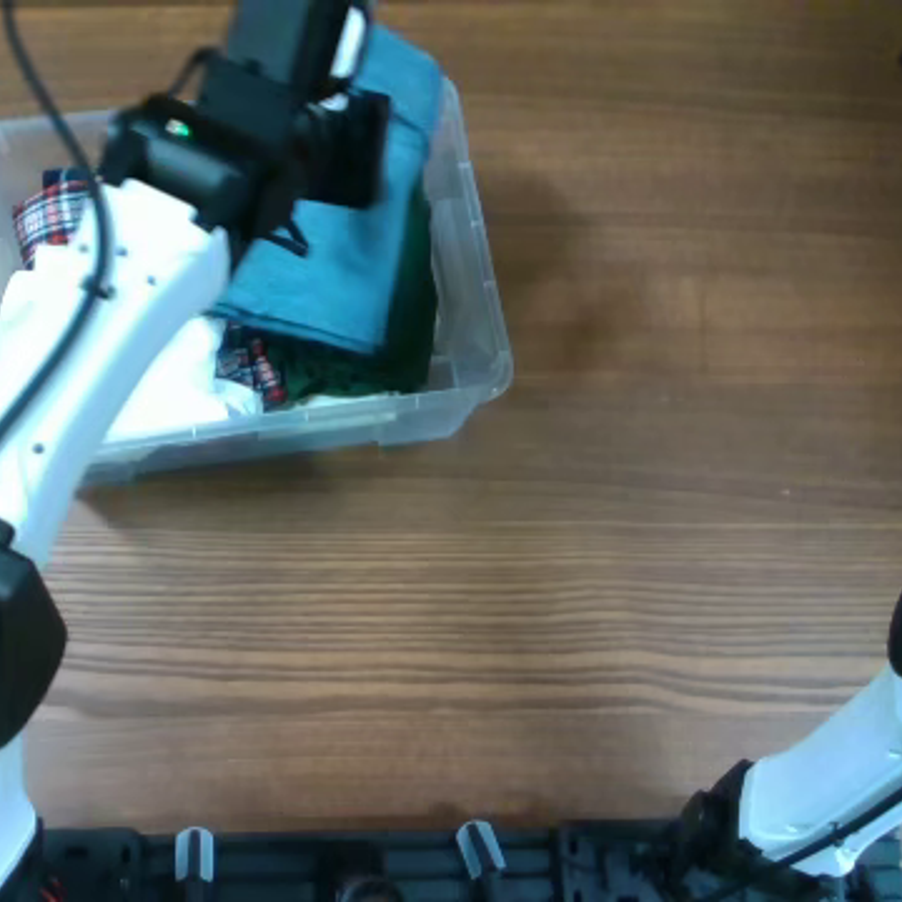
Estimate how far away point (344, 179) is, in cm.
69.1
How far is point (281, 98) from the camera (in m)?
0.560
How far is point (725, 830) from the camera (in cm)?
69.7
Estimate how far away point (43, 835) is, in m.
0.704
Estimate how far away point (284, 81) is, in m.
0.557
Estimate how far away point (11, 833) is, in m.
0.656
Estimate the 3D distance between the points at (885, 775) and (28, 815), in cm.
46.7
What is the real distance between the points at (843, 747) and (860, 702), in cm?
2.5
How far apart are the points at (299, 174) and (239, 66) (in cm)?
5.9
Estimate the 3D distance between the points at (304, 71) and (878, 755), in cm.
44.2
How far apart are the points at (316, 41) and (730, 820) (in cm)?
51.2
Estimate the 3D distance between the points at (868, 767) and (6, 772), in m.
0.441
